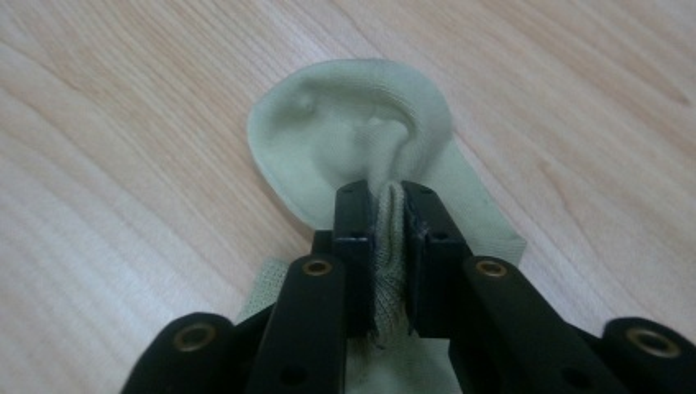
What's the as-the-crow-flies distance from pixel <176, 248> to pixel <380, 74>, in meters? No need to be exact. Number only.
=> 0.08
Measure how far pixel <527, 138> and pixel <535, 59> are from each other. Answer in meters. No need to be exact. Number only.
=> 0.03
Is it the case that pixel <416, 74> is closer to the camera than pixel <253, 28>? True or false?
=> True
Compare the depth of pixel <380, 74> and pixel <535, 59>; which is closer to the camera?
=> pixel <380, 74>
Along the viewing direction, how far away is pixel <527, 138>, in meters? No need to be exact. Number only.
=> 0.12
